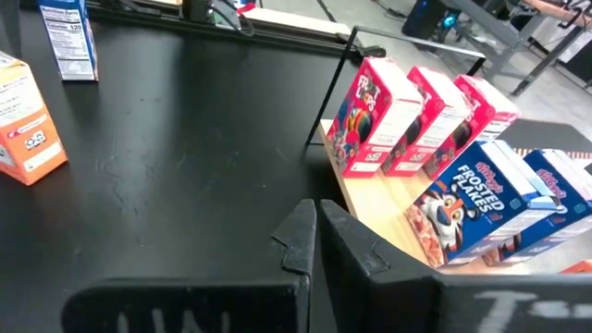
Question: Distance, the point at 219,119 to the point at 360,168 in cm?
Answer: 21.5

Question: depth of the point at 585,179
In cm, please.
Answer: 27.1

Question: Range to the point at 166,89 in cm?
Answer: 44.9

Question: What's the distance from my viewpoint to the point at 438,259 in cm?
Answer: 30.6

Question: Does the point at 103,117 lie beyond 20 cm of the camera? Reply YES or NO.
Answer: YES

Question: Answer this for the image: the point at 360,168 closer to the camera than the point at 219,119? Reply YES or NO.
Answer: YES

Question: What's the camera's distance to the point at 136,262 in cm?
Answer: 27.9

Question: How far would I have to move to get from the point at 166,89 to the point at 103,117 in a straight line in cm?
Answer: 10.0

